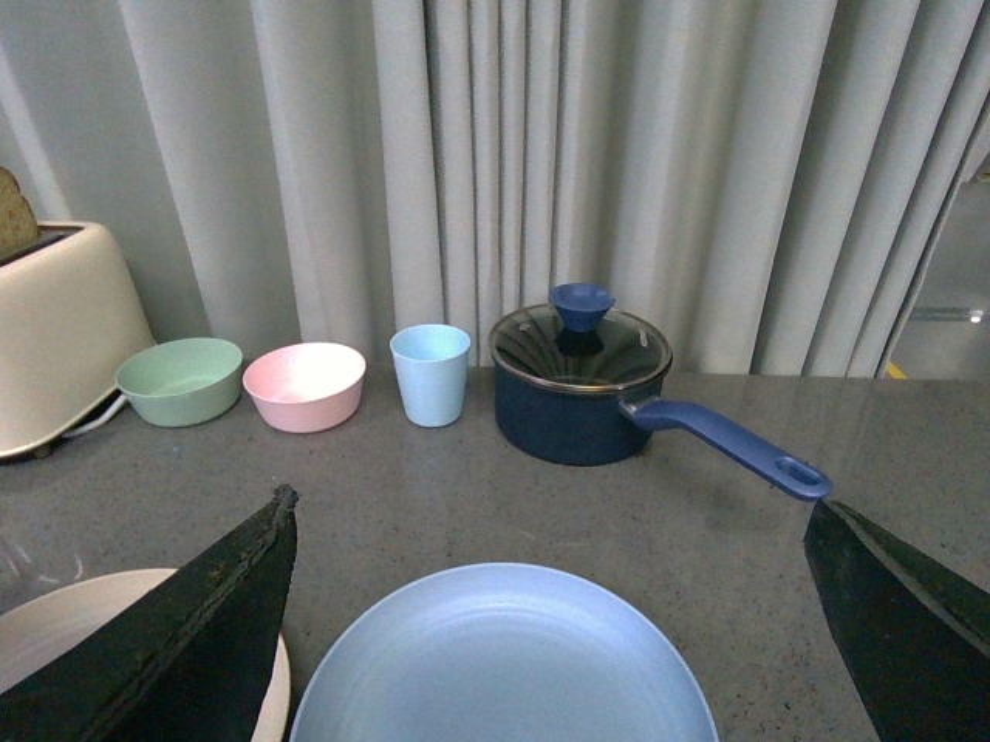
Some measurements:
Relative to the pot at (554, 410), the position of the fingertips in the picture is lower.
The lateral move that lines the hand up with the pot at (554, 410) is 4 cm right.
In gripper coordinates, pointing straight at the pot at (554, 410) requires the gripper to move down.
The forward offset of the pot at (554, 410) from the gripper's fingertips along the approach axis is 37 cm.
